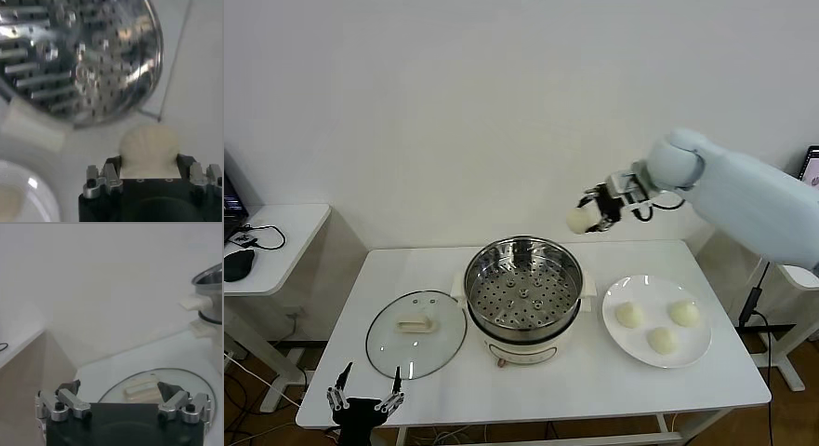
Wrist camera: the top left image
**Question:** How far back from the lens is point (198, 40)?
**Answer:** About 62.7 centimeters.

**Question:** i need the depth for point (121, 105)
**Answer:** About 36.0 centimeters.

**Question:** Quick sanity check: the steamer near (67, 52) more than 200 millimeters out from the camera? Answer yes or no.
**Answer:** Yes.

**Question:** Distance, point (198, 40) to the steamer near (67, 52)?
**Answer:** About 46.6 centimeters.

